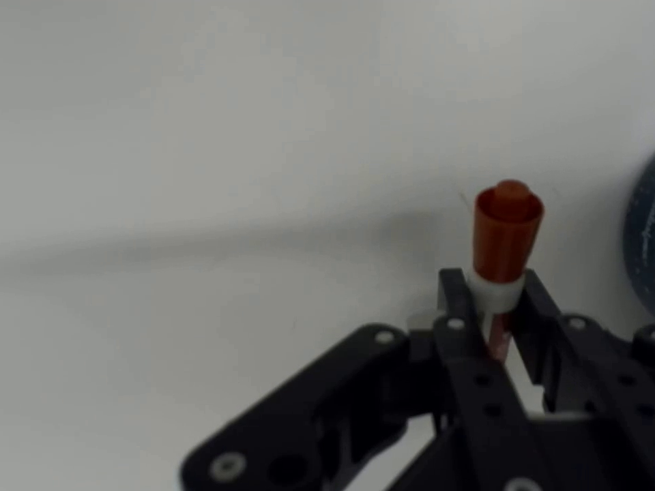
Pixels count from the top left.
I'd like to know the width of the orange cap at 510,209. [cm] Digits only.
1.6
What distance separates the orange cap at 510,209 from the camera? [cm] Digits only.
13.0
